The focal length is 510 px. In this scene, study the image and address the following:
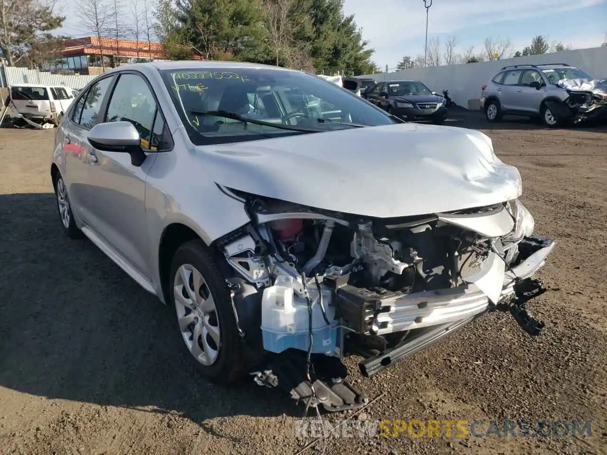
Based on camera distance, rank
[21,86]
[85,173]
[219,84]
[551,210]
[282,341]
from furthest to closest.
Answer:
[21,86] → [551,210] → [85,173] → [219,84] → [282,341]

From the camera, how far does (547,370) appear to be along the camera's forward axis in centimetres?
303

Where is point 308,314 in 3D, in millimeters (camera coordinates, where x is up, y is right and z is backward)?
(-405, 23, -2393)

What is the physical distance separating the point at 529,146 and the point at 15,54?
1653 inches

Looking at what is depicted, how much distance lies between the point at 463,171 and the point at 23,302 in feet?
11.6

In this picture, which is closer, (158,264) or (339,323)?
(339,323)

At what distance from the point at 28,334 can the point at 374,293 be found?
2638 millimetres

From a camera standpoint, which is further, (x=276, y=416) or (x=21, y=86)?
(x=21, y=86)

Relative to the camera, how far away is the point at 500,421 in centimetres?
264

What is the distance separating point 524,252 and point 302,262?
5.40ft

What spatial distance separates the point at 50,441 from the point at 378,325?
1.75m

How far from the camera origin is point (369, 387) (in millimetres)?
2943

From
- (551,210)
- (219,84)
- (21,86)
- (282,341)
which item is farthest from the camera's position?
(21,86)

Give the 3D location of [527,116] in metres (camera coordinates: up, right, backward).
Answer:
(3.55, 7.15, -16.41)

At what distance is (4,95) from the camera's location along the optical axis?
26.9m

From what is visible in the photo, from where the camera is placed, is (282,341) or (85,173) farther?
(85,173)

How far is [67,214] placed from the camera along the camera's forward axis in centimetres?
556

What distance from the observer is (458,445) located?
2.49 meters

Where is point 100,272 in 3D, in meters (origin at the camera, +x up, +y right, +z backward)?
(-0.41, -1.87, -4.73)

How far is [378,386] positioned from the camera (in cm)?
296

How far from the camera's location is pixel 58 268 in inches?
192

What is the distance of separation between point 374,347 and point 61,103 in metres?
22.2

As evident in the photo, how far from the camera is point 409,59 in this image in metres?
75.9
